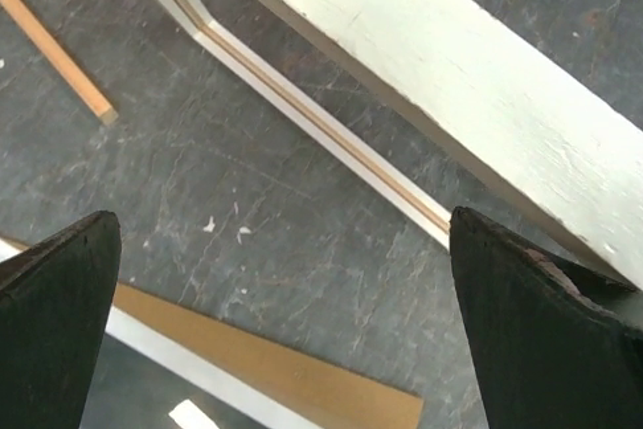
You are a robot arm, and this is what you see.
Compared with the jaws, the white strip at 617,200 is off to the right.
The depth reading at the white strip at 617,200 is ninety-four millimetres.
